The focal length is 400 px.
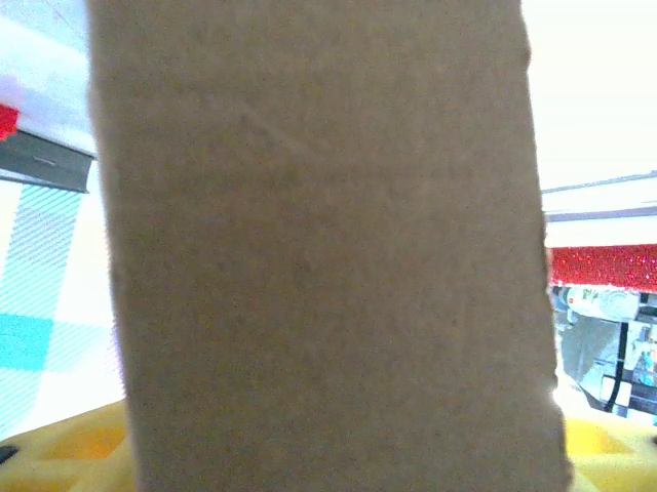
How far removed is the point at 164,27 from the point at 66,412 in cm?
80.6

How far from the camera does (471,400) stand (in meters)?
0.059

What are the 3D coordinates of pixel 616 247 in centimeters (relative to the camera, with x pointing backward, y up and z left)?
(-31.5, 0.0, -23.0)

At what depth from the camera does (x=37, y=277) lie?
0.659 metres

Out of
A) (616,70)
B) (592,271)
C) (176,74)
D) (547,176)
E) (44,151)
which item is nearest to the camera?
(176,74)

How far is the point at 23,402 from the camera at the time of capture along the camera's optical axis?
25.83 inches

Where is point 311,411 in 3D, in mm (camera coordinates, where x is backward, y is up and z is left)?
(-59, -24, 2)

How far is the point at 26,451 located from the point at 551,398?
0.267 feet

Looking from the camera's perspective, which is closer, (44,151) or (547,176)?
(547,176)

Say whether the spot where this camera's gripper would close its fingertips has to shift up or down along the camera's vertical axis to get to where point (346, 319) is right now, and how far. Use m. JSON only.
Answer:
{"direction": "up", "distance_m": 0.025}

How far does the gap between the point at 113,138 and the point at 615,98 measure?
0.481 feet

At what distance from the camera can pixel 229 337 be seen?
5.7 cm

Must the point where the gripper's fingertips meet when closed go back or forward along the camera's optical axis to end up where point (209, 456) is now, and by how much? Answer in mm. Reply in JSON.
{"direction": "back", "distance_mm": 35}

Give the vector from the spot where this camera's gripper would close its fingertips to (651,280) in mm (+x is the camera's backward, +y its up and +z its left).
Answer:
(-208, 10, -245)

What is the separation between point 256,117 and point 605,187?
0.744ft

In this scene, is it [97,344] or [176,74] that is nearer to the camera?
[176,74]

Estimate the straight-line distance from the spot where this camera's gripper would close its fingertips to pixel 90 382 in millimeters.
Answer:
739

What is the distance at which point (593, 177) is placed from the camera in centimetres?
20.6

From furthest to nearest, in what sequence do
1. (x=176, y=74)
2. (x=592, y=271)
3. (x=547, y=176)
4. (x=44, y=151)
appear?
1. (x=44, y=151)
2. (x=592, y=271)
3. (x=547, y=176)
4. (x=176, y=74)

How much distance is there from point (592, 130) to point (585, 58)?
0.172ft

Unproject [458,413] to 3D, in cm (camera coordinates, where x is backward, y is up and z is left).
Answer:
(-5.9, -2.5, -2.0)

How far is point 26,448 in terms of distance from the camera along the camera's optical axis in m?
0.064

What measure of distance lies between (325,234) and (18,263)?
77.5 cm

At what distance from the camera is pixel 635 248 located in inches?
11.83

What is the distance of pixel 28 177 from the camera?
404 millimetres

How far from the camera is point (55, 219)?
664 millimetres

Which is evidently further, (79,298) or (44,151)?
(79,298)
